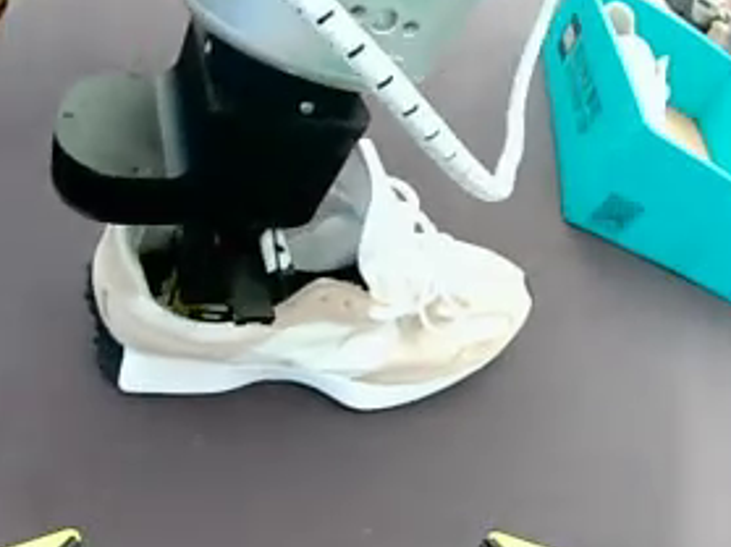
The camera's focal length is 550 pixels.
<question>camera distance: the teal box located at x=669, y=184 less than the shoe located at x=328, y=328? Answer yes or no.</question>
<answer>No</answer>
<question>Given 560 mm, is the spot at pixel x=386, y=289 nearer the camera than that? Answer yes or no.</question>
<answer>Yes</answer>
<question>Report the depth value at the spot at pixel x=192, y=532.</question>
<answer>28.6 cm</answer>
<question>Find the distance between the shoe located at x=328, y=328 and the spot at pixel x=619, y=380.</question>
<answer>28.6 cm</answer>
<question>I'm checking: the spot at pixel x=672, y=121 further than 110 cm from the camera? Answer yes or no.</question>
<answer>No</answer>
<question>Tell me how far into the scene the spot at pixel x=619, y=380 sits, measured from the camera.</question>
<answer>43.7 cm</answer>
